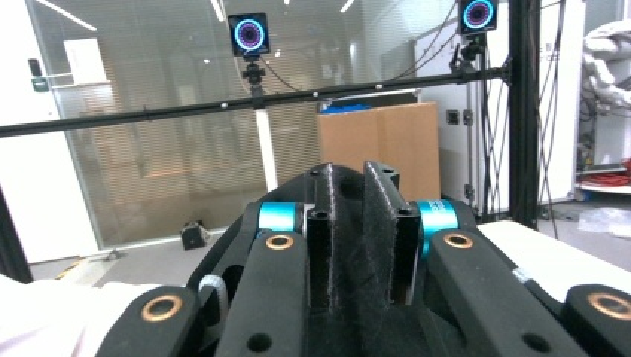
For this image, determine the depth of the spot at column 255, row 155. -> 2.71 meters
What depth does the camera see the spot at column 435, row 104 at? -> 1.97 meters
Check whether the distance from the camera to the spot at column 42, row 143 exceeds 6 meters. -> no
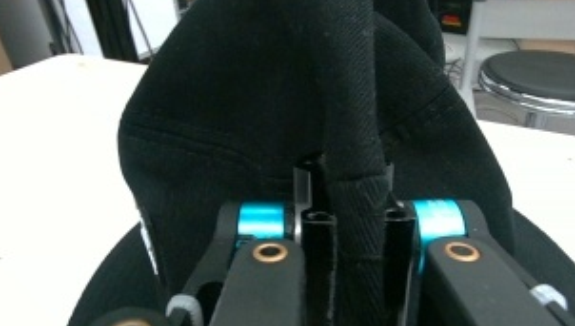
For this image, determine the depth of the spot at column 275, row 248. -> 0.07 meters
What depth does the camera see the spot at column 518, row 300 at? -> 0.06 meters
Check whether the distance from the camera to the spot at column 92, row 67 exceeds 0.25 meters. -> yes
